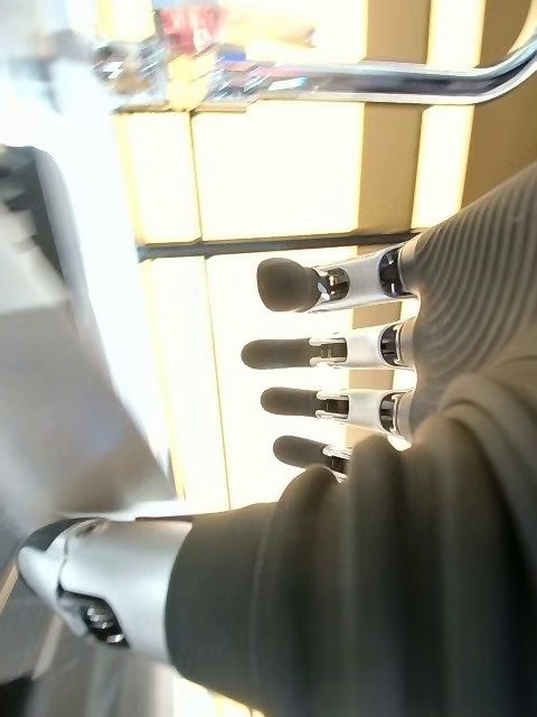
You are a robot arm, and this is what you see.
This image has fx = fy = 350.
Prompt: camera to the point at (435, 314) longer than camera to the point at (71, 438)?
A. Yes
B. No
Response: B

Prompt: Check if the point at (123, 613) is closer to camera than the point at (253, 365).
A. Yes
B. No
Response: A

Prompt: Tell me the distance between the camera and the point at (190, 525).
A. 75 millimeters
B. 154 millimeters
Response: A

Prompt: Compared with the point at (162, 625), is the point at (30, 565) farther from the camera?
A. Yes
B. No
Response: A

